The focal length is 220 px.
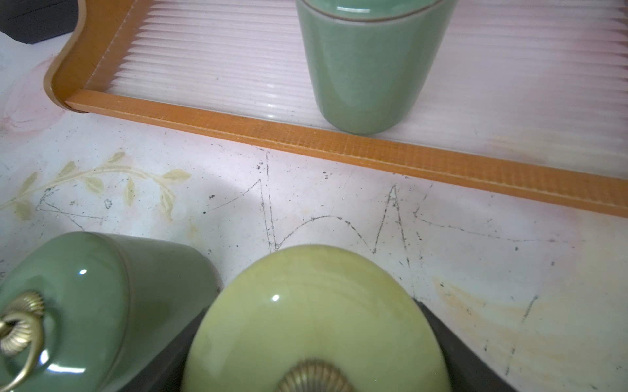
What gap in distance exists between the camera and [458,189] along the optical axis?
15.9 centimetres

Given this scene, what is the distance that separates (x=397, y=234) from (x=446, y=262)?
0.035m

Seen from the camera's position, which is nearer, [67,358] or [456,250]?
[67,358]

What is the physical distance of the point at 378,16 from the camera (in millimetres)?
87

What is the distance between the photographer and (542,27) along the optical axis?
18.1cm

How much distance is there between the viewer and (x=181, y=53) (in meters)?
0.242

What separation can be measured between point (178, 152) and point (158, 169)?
2.4cm

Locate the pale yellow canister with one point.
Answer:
[316, 305]

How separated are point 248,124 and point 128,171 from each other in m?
0.134

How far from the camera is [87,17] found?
0.218 metres

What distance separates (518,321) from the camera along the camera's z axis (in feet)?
0.433

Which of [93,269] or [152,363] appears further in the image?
[93,269]

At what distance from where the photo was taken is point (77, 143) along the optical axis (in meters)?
0.232

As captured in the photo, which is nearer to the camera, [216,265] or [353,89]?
[353,89]

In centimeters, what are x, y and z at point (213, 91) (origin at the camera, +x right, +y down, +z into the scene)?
(-9.6, -9.2, 21.7)

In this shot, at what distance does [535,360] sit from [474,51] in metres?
0.207

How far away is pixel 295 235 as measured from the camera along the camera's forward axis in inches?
6.62

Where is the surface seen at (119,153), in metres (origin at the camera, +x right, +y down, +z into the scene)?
(-0.190, -0.036, 0.219)
